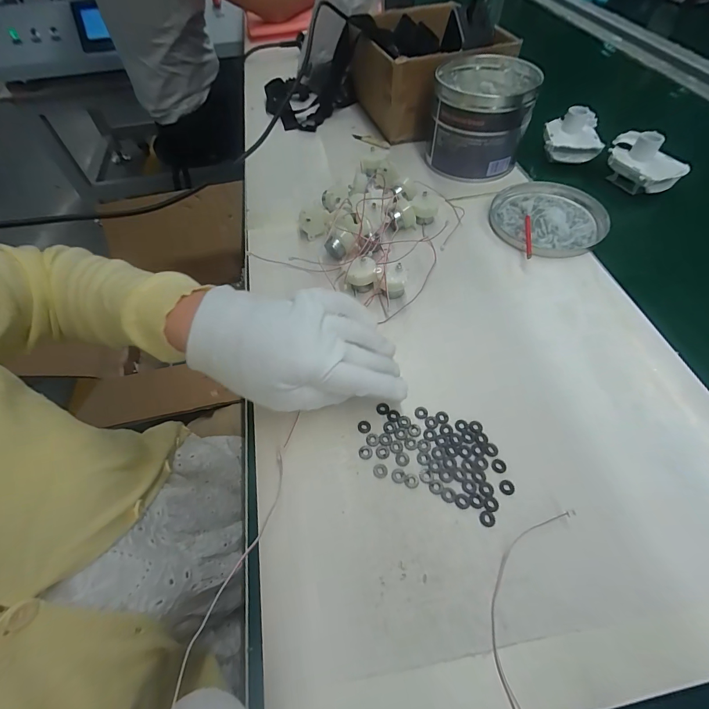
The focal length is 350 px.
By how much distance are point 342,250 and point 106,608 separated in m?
0.351

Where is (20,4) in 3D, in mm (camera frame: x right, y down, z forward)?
(-998, -1045, 1046)

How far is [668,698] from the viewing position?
0.196 metres

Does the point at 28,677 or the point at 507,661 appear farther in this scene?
the point at 507,661

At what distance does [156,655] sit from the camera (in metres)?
0.227

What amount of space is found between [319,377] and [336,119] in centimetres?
53.8

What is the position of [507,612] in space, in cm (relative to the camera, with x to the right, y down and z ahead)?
(9.5, 16.1, 21.8)

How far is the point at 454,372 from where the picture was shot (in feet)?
1.028

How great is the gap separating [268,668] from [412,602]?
0.091 metres

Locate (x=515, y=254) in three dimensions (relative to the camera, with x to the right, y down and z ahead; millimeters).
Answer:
(182, -112, 394)

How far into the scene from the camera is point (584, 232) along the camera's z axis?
41.1cm

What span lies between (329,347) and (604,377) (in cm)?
24.6

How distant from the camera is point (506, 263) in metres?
0.389

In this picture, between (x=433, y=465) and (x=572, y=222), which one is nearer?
(x=433, y=465)

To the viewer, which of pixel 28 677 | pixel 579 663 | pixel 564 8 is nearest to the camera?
pixel 28 677

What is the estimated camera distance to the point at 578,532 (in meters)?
0.237

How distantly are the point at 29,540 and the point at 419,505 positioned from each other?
22.8 cm

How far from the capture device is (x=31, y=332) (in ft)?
0.896

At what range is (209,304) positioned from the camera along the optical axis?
0.240 meters

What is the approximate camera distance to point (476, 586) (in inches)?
8.89

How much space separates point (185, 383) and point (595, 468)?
1.814ft

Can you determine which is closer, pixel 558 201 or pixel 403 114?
pixel 558 201

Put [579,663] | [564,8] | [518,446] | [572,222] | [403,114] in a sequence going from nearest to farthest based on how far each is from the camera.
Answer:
1. [579,663]
2. [518,446]
3. [572,222]
4. [403,114]
5. [564,8]
